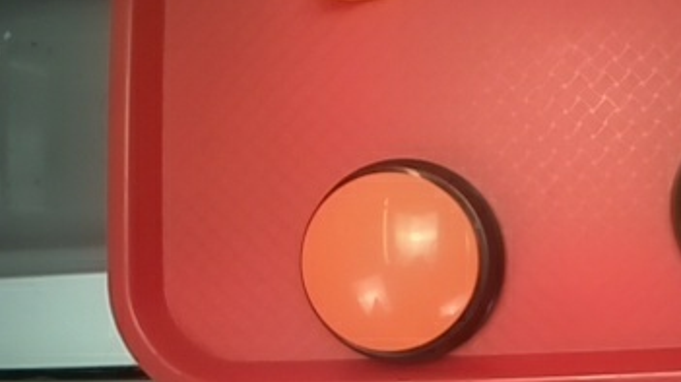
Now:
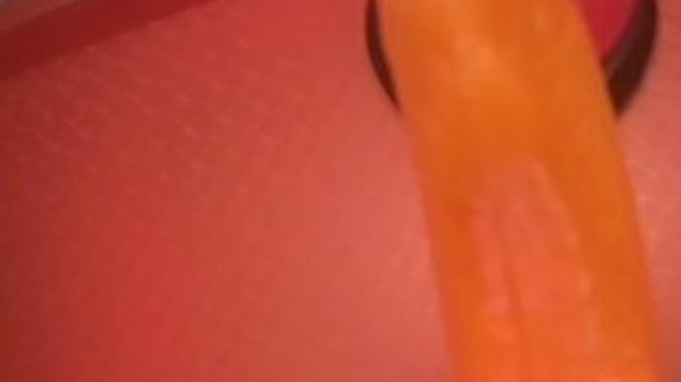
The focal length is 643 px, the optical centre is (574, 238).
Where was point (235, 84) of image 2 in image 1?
out of view
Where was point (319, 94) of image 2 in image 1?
out of view
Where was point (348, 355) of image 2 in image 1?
[487, 38]
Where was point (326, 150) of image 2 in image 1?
out of view
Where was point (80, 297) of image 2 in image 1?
out of view
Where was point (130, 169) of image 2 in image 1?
out of view
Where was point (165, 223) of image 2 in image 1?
out of view
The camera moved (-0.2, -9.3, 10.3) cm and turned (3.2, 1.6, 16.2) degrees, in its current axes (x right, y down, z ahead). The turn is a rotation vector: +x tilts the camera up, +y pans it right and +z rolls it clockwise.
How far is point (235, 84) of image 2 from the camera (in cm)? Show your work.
Same point in image 1: out of view, so can't triangulate
Estimated depth ≈ 19.5 cm
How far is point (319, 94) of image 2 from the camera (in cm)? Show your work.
Same point in image 1: out of view, so can't triangulate
Estimated depth ≈ 19.6 cm
